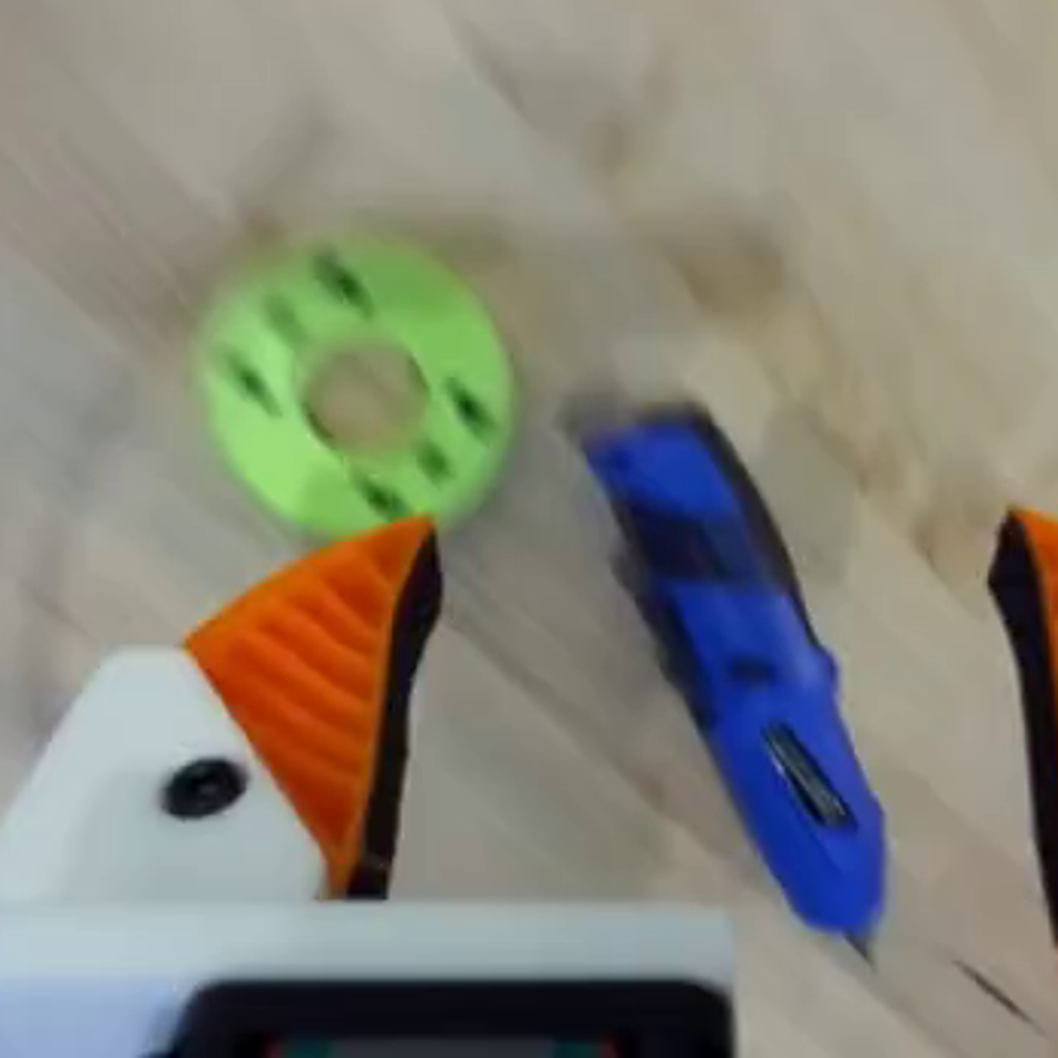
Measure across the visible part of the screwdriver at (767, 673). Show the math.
True size ≈ 5.0 cm
Edges: (691, 707), (825, 648)
Apparent size = √((825 − 691)² + (707 − 648)²) = 146 px
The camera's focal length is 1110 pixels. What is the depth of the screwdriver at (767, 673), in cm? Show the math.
Distance = focal length × true size ÷ apparent size = 1110 × 5.0 ÷ 146 = 38.0 cm
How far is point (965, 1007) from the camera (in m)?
0.479
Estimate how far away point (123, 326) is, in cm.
33.3
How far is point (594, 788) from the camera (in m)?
0.410
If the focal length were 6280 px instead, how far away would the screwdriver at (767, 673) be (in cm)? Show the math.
Distance = focal length × true size ÷ apparent size = 6280 × 5.0 ÷ 146 = 215.1 cm
